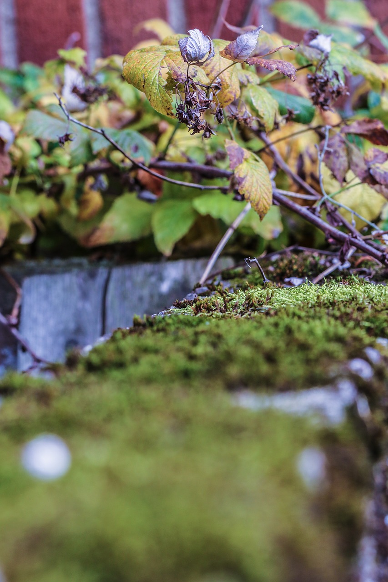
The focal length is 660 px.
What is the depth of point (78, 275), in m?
0.679
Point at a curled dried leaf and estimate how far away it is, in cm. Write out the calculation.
Pixel: (274, 66)
Edges: (246, 58), (296, 72)
Size in the image = √((296 - 246)² + (72 - 58)²) = 52 px
Physical size ≈ 3.7 cm
Depth = focal length · physical size / size in the image = 660 · 3.7 / 52 = 47.0 cm
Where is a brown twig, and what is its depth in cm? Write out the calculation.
Pixel: (131, 158)
Edges: (54, 94), (225, 191)
Size in the image = √((225 - 54)² + (191 - 94)²) = 197 px
Physical size ≈ 16.1 cm
Depth = focal length · physical size / size in the image = 660 · 16.1 / 197 = 53.9 cm
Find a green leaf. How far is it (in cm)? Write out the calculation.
Pixel: (232, 212)
Edges: (195, 199), (281, 228)
Size in the image = √((281 - 195)² + (228 - 199)²) = 91 px
Physical size ≈ 8.7 cm
Depth = focal length · physical size / size in the image = 660 · 8.7 / 91 = 63.1 cm
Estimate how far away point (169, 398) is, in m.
0.337
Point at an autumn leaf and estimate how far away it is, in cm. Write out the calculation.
Pixel: (250, 178)
Edges: (230, 139), (267, 211)
Size in the image = √((267 - 230)² + (211 - 139)²) = 81 px
Physical size ≈ 6.1 cm
Depth = focal length · physical size / size in the image = 660 · 6.1 / 81 = 49.7 cm
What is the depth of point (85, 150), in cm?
61.6
